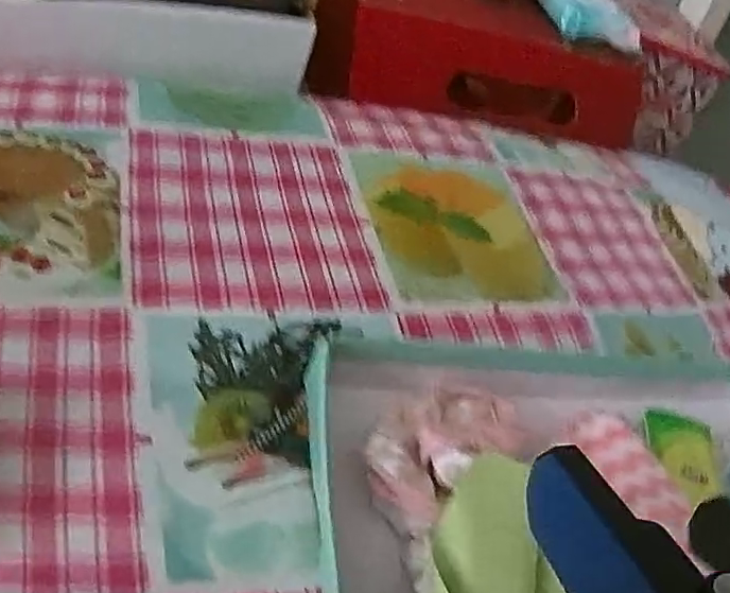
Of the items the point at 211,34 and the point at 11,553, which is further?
the point at 211,34

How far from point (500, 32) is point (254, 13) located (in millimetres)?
225

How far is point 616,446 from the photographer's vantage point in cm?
25.7

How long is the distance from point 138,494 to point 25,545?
44 mm

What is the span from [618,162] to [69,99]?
1.387ft

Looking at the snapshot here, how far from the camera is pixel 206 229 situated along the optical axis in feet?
1.00

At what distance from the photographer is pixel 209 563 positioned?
0.672 feet

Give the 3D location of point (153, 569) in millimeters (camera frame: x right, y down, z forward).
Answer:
(-67, 92, 196)

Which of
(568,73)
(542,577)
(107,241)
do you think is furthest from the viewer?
(568,73)

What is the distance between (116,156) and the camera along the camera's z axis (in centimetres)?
31.5

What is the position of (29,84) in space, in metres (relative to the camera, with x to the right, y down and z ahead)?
(-0.192, -0.124, 0.328)

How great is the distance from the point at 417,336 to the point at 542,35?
15.27 inches

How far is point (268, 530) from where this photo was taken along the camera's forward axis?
221mm

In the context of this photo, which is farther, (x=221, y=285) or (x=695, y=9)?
(x=695, y=9)

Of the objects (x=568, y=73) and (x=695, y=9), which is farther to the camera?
(x=695, y=9)

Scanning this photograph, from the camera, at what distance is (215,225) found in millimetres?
311

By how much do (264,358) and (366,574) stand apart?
0.10 meters

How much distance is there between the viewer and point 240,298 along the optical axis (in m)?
0.28

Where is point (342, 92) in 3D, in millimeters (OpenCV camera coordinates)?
(-15, -160, 497)

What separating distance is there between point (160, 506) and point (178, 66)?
1.004 ft

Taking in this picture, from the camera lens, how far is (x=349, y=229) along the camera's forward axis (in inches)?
13.38

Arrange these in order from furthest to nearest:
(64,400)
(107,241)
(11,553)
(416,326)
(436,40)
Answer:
1. (436,40)
2. (416,326)
3. (107,241)
4. (64,400)
5. (11,553)

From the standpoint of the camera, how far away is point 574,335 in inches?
13.63
